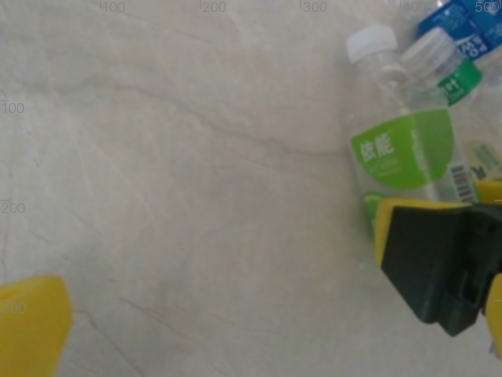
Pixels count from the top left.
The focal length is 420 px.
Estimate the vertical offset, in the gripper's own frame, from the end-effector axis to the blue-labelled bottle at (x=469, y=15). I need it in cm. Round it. Up by 2 centimetres.
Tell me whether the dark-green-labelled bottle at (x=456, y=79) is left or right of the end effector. Right.
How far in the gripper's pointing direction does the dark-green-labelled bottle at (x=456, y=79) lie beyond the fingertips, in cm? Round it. 20 centimetres.
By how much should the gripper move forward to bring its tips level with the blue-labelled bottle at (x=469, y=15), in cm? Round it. 24 centimetres.
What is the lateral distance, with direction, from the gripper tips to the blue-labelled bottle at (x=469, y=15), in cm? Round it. Right by 14 centimetres.
